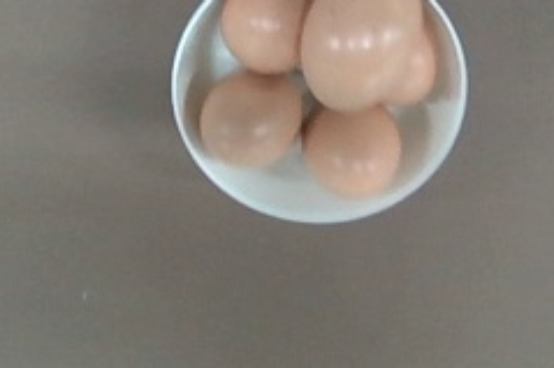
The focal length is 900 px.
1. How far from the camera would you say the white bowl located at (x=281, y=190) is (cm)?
38.5 cm
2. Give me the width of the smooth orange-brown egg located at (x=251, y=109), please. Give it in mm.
41 mm
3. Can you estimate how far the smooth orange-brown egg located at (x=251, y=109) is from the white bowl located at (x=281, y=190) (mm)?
44 mm
